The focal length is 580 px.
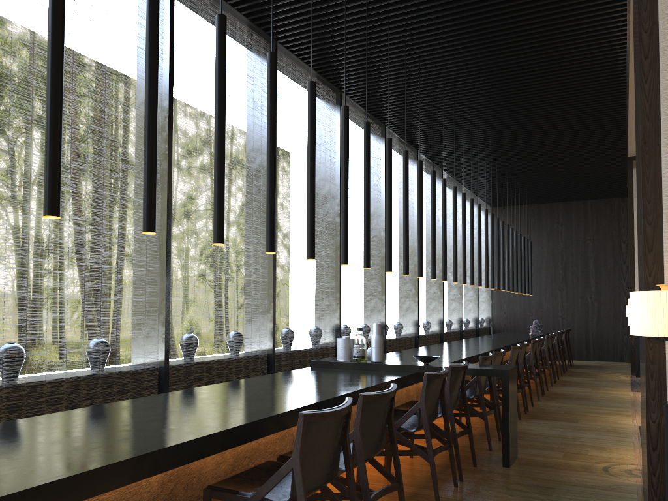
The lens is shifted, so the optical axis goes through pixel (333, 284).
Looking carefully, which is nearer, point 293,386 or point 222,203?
point 222,203

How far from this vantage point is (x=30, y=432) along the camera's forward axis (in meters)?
2.46

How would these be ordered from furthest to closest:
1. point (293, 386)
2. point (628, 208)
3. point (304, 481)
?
point (628, 208)
point (293, 386)
point (304, 481)

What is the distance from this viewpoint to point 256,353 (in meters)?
5.56

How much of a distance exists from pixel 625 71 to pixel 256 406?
5903 millimetres

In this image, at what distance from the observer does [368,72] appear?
6.60m

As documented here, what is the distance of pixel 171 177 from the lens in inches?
176

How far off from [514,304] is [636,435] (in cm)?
937

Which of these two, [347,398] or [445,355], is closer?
[347,398]

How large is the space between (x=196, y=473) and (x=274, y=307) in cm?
296

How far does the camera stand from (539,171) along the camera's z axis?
36.9ft

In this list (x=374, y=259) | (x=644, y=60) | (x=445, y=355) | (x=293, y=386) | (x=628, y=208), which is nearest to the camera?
(x=644, y=60)

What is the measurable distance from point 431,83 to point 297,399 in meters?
4.87

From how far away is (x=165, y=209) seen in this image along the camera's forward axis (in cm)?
442

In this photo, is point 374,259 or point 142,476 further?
point 374,259

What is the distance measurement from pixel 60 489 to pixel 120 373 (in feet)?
7.76

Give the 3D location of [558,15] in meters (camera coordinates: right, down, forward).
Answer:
(2.06, -2.47, 5.30)

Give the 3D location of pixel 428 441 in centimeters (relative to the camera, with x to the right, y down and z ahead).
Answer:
(60, 100, 367)

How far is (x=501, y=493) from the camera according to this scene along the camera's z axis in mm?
3876

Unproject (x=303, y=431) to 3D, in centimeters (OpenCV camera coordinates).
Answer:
(-12, 58, 227)

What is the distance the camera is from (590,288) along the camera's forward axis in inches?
554

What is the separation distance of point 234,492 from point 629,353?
13.5m

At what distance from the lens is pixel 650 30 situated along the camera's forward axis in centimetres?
307
